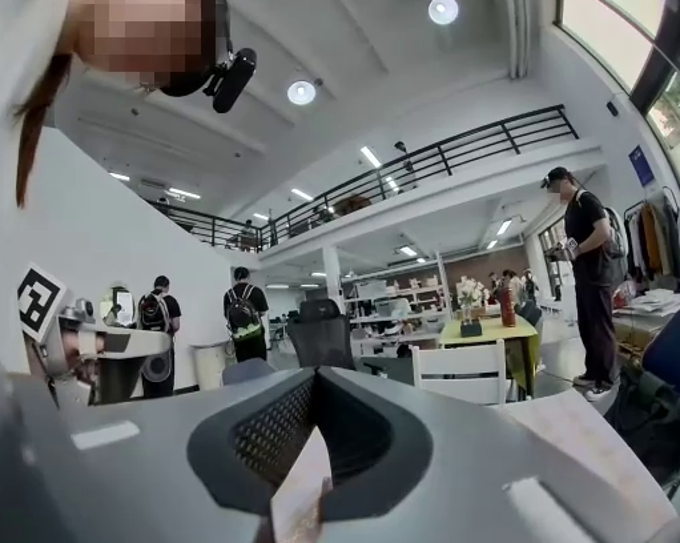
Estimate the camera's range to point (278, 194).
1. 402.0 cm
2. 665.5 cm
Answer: 2
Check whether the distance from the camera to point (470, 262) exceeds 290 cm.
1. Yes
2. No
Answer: 1
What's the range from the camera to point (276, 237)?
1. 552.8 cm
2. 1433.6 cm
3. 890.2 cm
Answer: 1
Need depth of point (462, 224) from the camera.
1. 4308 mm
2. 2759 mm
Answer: 1
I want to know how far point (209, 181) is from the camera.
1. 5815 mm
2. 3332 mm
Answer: 1
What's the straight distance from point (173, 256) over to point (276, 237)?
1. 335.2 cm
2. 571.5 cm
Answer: 1
